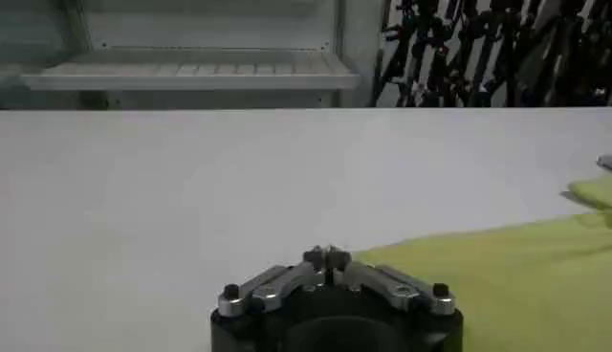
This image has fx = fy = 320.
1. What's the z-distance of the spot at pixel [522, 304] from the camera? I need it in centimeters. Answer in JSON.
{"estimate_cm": 19.8}
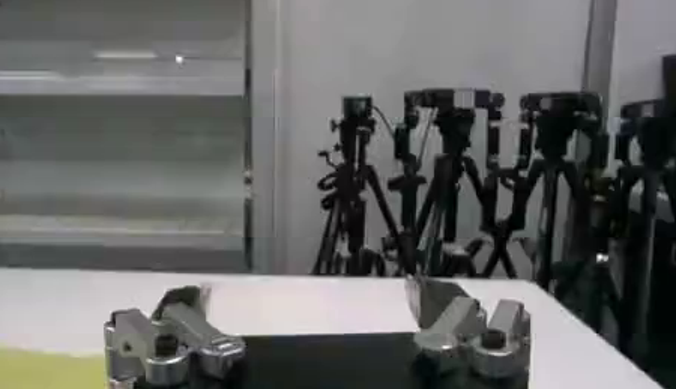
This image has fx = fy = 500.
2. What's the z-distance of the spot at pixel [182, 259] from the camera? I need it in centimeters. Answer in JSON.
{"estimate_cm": 153.0}
